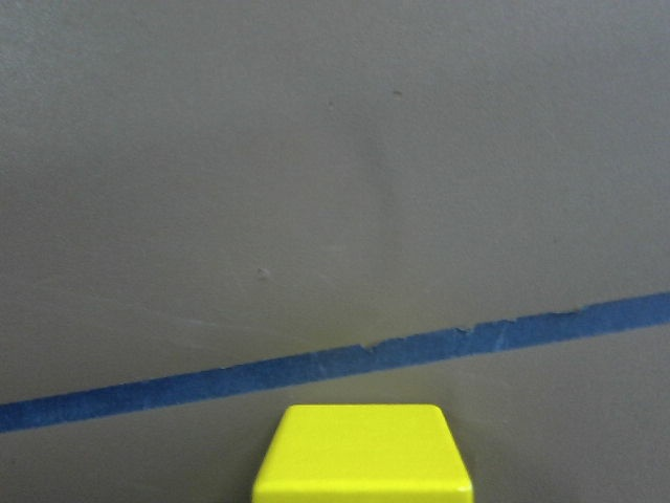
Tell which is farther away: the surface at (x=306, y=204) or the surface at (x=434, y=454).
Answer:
The surface at (x=306, y=204) is farther.
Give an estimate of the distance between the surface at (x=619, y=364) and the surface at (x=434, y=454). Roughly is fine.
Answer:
It's about 8 centimetres.
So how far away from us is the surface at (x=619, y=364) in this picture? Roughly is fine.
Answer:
15 centimetres from the camera.
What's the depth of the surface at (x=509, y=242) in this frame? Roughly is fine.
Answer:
16 centimetres from the camera.
